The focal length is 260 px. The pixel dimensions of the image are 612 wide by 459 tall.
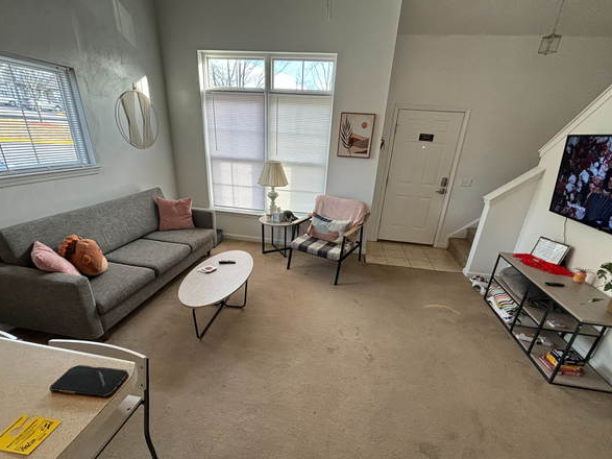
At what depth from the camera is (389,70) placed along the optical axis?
2.88 metres

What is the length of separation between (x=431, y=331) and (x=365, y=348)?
660mm

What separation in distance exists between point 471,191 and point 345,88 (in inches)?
91.7

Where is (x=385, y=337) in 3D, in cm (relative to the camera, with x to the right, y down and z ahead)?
(66, 90, 218)

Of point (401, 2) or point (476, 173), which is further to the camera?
point (476, 173)

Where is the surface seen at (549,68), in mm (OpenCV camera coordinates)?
(2949, -1946, 3144)

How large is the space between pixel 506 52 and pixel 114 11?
438 cm

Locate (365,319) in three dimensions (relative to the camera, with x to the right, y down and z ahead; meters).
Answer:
(0.54, 0.82, 2.38)

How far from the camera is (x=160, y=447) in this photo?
4.44ft

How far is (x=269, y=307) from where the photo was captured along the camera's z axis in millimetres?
2470

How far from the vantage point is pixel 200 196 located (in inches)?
149

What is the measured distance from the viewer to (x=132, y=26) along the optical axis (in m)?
2.82

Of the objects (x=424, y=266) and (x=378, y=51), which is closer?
(x=378, y=51)

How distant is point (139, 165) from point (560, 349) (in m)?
4.44

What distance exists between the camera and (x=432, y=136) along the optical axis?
3612 mm

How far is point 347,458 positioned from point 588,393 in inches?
69.4

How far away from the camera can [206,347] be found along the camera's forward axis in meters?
1.98

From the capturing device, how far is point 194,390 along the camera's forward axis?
165 centimetres

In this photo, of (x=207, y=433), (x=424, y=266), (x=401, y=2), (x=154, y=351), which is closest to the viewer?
(x=207, y=433)

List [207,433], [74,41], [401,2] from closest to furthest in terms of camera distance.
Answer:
[207,433] → [74,41] → [401,2]

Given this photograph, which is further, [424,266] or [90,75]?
[424,266]

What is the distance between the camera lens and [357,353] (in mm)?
2005

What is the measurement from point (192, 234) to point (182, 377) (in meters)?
1.64
